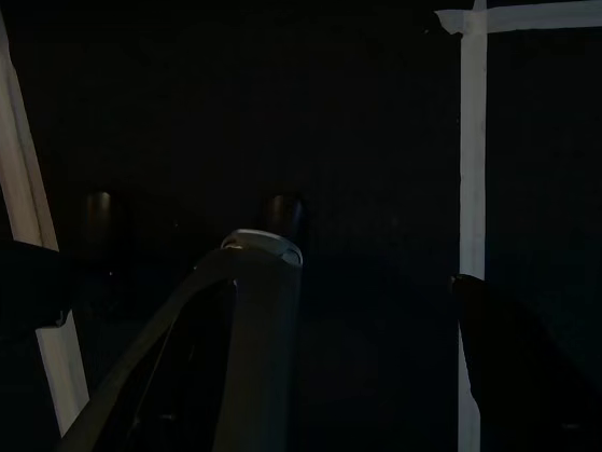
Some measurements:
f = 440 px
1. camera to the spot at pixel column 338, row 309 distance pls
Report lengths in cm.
63.2 centimeters.
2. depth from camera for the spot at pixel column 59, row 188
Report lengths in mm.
614 millimeters.
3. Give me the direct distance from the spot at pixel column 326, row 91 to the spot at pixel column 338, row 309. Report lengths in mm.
310 millimeters.
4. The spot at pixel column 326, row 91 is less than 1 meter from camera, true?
Yep.
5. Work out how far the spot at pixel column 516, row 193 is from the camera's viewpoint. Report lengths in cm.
58.3 centimeters.
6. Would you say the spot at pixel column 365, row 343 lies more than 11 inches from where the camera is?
Yep.
